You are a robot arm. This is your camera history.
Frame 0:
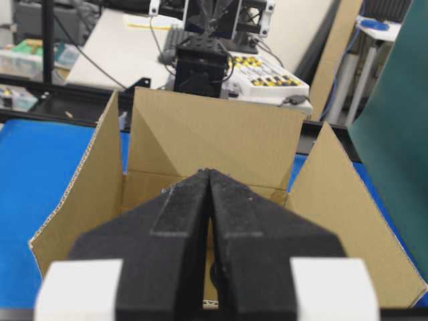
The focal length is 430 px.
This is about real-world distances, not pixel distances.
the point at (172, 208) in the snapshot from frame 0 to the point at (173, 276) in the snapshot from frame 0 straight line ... 38 mm
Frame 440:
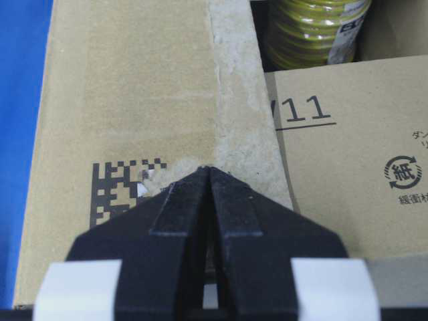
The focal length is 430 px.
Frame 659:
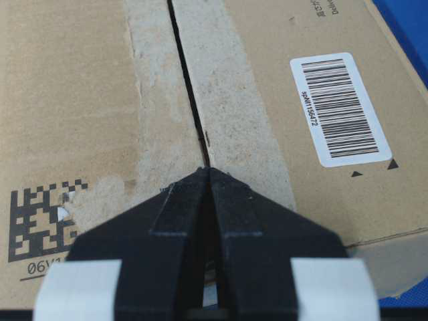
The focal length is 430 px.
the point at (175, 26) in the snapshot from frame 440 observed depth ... 222 mm
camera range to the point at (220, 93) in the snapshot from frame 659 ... 187 mm
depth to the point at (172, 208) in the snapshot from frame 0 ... 116 mm
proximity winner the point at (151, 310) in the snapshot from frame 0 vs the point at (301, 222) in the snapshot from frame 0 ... the point at (151, 310) in the snapshot from frame 0
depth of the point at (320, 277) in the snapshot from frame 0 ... 80 mm
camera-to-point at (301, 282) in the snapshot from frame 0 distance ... 79 mm
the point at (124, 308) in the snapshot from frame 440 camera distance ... 77 mm
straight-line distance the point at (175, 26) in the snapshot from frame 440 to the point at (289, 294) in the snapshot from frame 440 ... 175 mm
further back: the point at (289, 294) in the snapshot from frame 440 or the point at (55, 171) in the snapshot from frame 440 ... the point at (55, 171) in the snapshot from frame 440
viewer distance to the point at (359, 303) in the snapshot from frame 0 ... 79 mm
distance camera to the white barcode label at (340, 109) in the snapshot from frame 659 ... 183 mm
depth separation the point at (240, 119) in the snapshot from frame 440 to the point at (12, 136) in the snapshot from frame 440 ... 108 mm
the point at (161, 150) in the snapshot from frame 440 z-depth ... 187 mm
